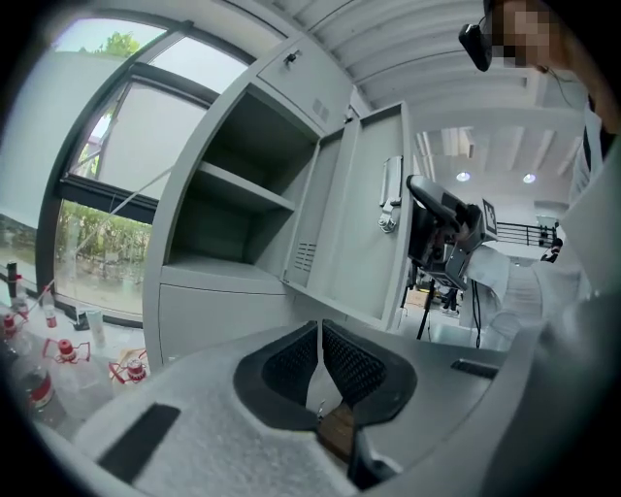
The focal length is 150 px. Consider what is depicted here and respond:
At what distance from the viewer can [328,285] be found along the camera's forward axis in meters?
0.264

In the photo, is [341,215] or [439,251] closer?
[439,251]

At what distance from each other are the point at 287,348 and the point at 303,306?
0.338m

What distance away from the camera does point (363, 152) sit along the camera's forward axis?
27.0 centimetres

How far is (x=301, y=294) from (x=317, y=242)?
163 millimetres

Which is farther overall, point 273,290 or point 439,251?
point 273,290

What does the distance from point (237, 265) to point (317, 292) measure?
28.8cm

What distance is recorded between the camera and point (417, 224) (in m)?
0.203

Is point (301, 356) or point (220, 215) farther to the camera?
point (220, 215)

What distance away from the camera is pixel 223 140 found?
0.423 meters

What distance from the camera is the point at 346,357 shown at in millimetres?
75

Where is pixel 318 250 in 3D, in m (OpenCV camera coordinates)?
(0.006, 0.004, 0.294)

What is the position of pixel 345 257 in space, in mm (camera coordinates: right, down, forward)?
(54, 16, 259)

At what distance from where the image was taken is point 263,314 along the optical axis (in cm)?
30.7

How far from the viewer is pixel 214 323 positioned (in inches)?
9.18

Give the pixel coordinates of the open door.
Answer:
[364,213]

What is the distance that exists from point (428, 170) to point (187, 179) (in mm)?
6383

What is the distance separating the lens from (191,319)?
0.203 m
